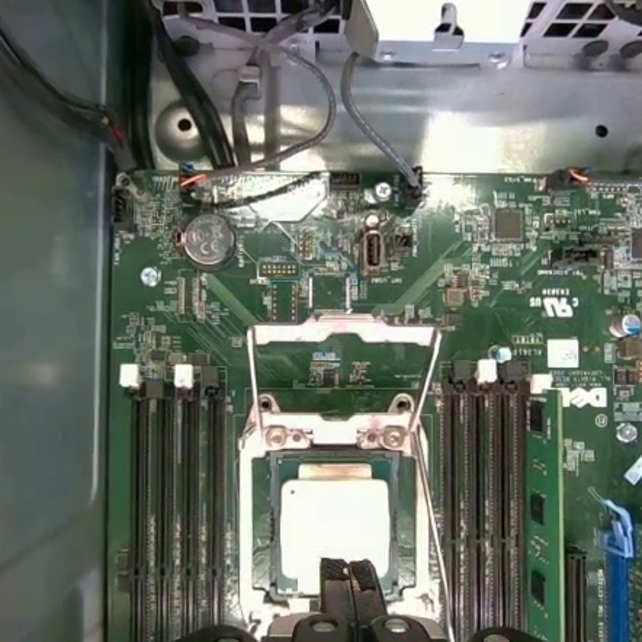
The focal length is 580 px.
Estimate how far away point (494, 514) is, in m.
0.23
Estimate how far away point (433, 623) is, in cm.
11.6
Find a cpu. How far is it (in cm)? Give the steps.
Pixel: (337, 519)
Endpoints: (279, 535), (389, 535)
Size in pixels = 389 - 279 = 110 px
Actual size: about 4.3 cm
Depth = focal length * actual size / size in pixels = 580 * 4.3 / 110 = 22.7 cm
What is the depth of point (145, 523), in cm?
22.6
